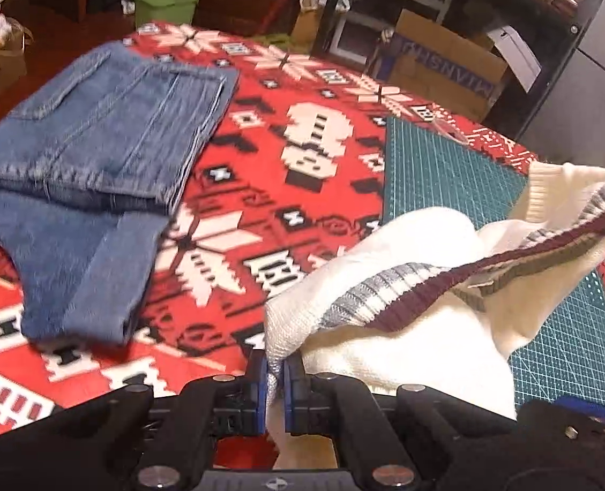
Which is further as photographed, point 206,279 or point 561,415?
point 206,279

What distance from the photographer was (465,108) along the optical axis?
5.045 ft

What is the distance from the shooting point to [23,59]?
3.618ft

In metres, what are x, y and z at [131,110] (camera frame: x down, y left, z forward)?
(-0.112, 0.137, 0.291)

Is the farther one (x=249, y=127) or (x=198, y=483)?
(x=249, y=127)

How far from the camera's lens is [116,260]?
0.20 metres

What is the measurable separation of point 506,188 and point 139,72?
0.42 m

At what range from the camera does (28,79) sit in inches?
45.89

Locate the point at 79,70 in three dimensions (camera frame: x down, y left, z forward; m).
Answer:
(-0.170, 0.207, 0.309)

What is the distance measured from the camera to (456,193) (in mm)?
388

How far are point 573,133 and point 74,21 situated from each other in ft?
8.00

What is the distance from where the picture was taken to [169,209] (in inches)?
9.52

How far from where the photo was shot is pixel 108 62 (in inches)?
12.93

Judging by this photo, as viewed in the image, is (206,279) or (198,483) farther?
(206,279)

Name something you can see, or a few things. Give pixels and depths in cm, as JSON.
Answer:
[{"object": "red patterned cloth", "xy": [256, 194], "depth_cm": 30.8}, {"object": "green cutting mat", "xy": [439, 173], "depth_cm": 40.3}, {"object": "cream sweater", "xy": [412, 301], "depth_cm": 14.8}]

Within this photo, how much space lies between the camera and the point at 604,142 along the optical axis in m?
1.40

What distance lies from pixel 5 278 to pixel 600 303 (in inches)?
21.58

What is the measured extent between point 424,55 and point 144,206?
156.4 cm
